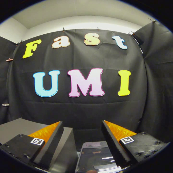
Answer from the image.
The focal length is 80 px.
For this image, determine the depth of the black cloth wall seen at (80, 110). ~29.1 inches
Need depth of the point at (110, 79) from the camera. ~30.2 inches
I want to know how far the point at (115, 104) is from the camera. ~29.4 inches
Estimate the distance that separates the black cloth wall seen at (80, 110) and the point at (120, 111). ~16.2 inches
